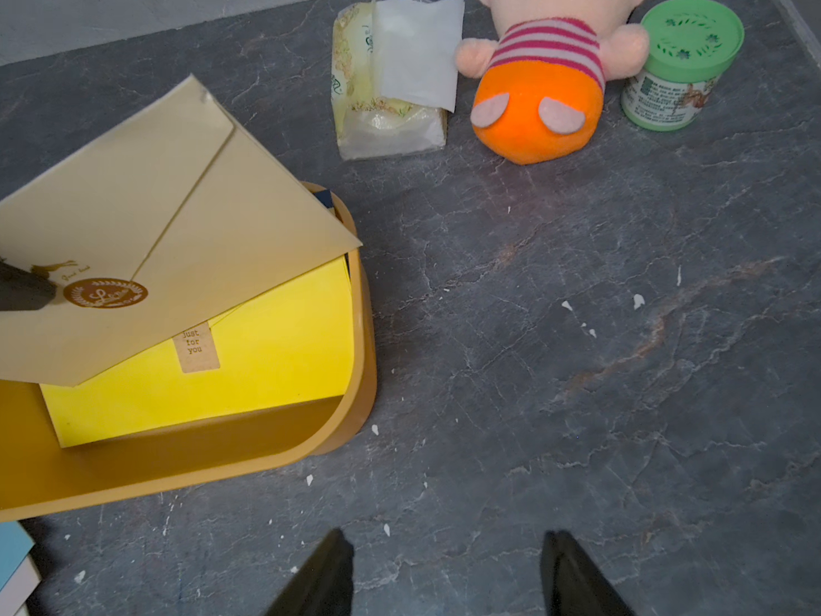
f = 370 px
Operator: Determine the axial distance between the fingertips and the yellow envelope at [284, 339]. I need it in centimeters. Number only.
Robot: 14.3
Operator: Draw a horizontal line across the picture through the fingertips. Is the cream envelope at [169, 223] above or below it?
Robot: above
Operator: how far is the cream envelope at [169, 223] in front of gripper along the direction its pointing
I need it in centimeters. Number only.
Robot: 9.4
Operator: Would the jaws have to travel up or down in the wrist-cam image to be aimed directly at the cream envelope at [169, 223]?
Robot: up
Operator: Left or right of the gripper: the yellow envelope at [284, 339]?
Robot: left
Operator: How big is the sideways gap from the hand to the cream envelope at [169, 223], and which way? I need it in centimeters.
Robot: left by 11.9
